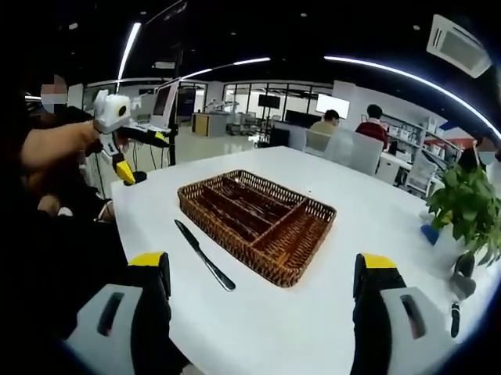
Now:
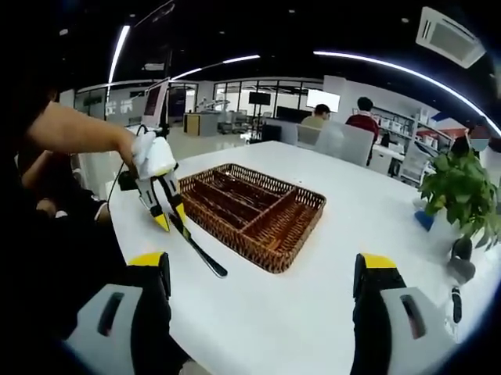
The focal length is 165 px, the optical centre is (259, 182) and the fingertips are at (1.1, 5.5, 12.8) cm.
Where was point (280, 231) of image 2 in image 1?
[289, 244]
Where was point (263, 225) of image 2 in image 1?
[273, 237]
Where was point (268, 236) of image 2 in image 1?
[277, 248]
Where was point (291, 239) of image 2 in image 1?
[300, 252]
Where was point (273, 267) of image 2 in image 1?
[282, 282]
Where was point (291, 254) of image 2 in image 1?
[301, 269]
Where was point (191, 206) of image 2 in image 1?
[199, 215]
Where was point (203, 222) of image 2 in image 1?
[212, 232]
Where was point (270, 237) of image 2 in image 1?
[279, 250]
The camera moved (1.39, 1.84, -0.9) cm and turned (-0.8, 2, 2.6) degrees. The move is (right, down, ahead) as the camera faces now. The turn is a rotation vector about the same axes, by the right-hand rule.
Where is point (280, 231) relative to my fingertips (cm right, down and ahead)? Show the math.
Match in image 1: (289, 244)
Lens distortion: small
Without the rotation = (289, 244) rotated by (0.8, -2, -2.6) degrees = (286, 240)
Disparity in y = 240 - 231 = 9 px, too small to triangulate
Depth by eye ≈ 34.8 cm
Right of the camera ≈ 4.6 cm
Down from the camera ≈ 10.8 cm
Offset = (right, down, depth) - fingertips = (4.6, 10.8, 34.8) - (1.1, 5.5, 12.8) = (3.5, 5.3, 22.0) cm
Would closing now pinch that exact spot? no
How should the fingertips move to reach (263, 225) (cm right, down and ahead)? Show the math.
Match in image 1: (273, 237)
Lens distortion: small
Without the rotation = (273, 237) rotated by (0.8, -2, -2.6) degrees = (270, 234)
Disparity in y = 234 - 225 = 9 px, too small to triangulate
Depth by eye ≈ 34.6 cm
Right of the camera ≈ 0.8 cm
Down from the camera ≈ 9.3 cm
Offset = (right, down, depth) - fingertips = (0.8, 9.3, 34.6) - (1.1, 5.5, 12.8) = (-0.3, 3.8, 21.8) cm
Would closing now pinch that exact spot? no
